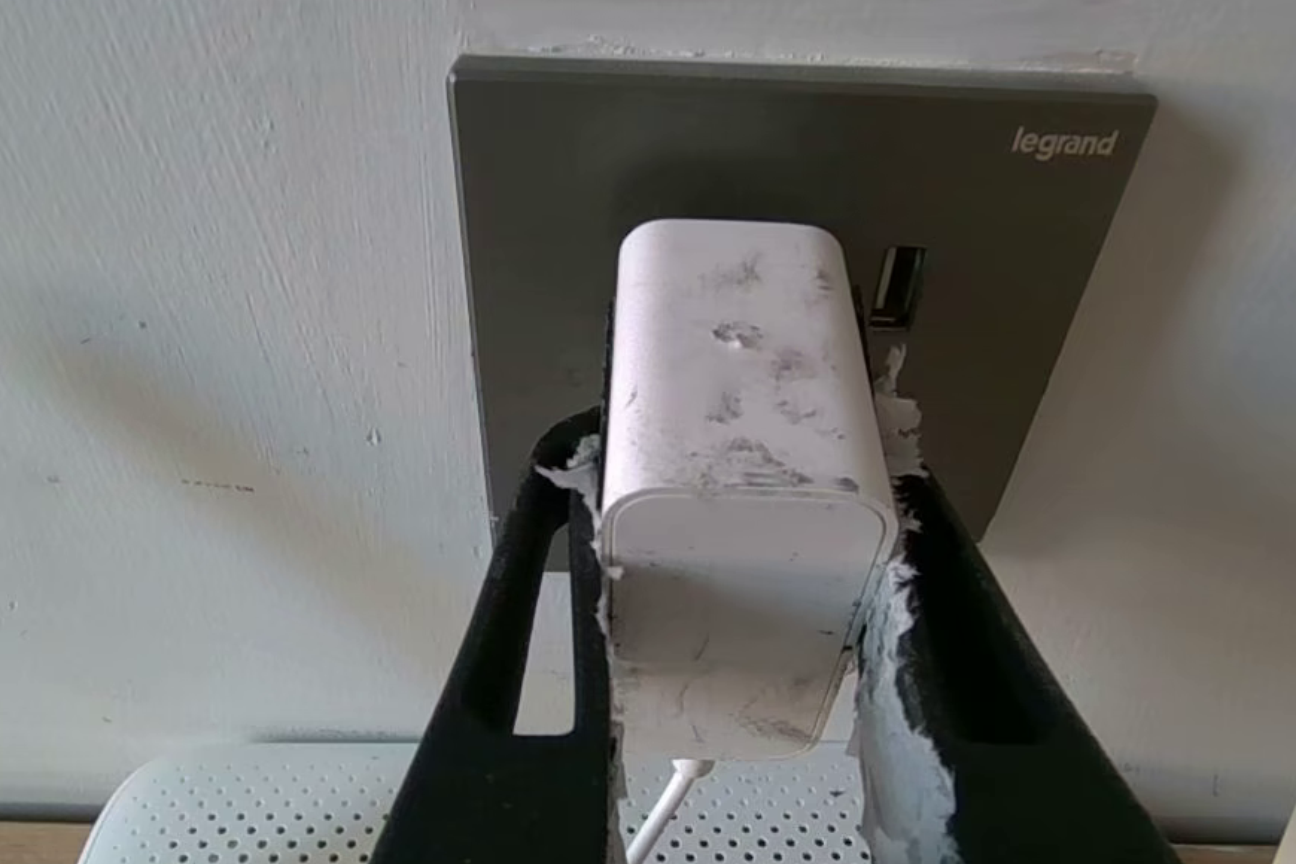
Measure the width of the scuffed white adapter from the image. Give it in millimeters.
~29 millimetres

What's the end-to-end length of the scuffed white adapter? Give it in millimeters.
~69 millimetres

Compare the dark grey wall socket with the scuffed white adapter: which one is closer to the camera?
the scuffed white adapter

